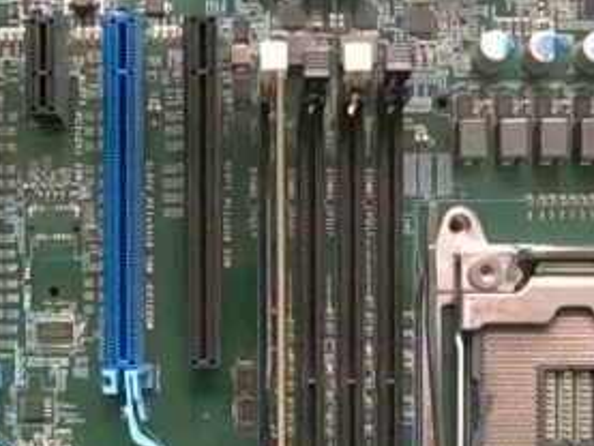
50 cm: is the ram at 279,344 farther than that from the camera?
A. Yes B. No
=> B
For this image, determine the depth of the empty processor socket at 575,412.
A. 13.7 cm B. 22.3 cm
=> B
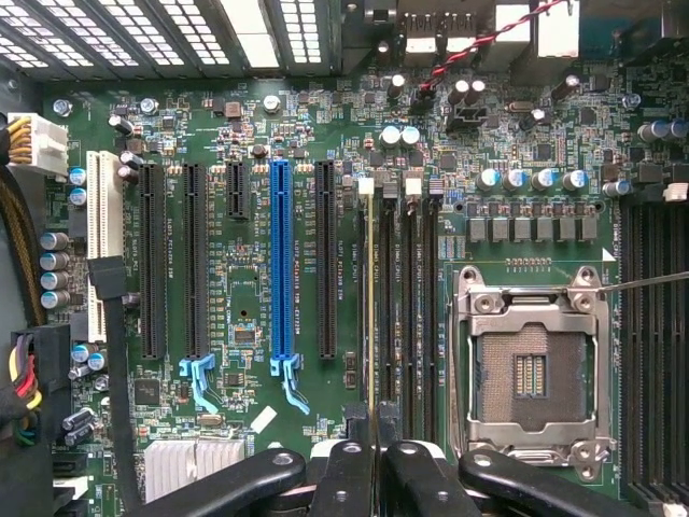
8.2 cm: is point 631,275 farther than that from the camera?
A. No B. Yes
=> B
For this image, determine the depth of the empty processor socket at 534,371.
A. 97.4 cm B. 19.8 cm C. 33.7 cm D. 57.3 cm
=> B
